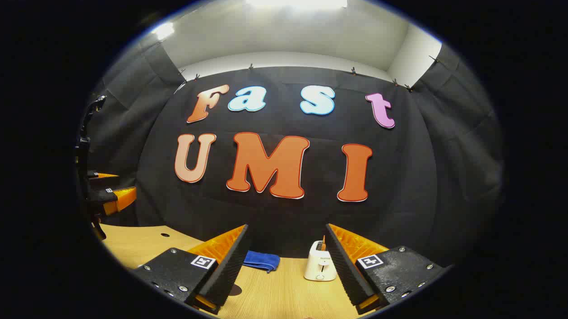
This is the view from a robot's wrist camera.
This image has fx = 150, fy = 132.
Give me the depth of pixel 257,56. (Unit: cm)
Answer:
Pixel 257,56 sits about 114.0 cm away.
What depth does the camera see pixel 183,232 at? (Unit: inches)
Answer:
Estimated at 21.6 in.
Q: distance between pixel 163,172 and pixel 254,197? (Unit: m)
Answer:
roughly 0.629 m
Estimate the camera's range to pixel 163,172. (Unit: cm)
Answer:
About 65.8 cm.
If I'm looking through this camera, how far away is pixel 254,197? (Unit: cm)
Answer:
Its depth is about 59.7 cm.
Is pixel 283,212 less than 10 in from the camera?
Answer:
no
